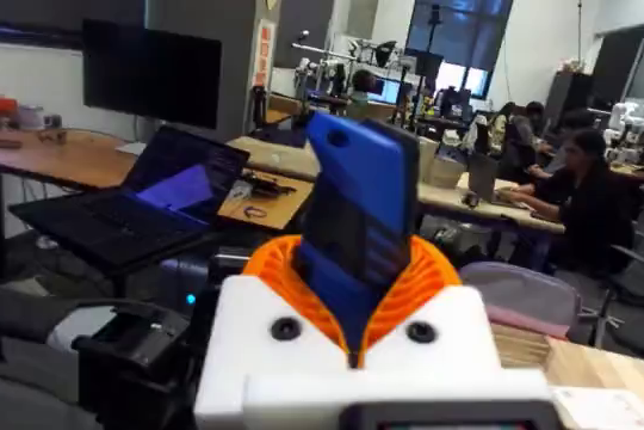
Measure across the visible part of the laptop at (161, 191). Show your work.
Physical span: about 41.7 cm
Opposite edges: (61, 245), (241, 150)
Apparent span = sqrt((241 - 61)^2 + (245 - 150)^2) = 204 px
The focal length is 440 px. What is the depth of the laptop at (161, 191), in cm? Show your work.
Distance = focal length * physical span / apparent span = 440 * 41.7 / 204 = 89.9 cm
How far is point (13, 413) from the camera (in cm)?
32.7
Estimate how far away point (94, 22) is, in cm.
165.9
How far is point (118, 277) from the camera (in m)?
0.767
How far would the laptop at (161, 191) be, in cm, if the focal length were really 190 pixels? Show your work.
Distance = focal length * physical span / apparent span = 190 * 41.7 / 204 = 38.8 cm
